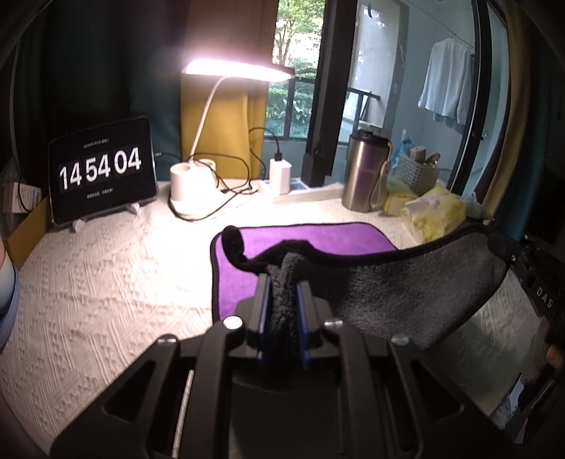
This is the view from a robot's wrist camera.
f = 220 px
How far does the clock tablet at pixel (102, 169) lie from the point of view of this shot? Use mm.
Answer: 304 millimetres
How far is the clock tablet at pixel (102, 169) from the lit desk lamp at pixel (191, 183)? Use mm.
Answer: 197 millimetres
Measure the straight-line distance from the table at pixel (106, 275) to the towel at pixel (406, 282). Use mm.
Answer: 348 millimetres
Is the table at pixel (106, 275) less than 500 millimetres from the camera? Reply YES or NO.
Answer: YES
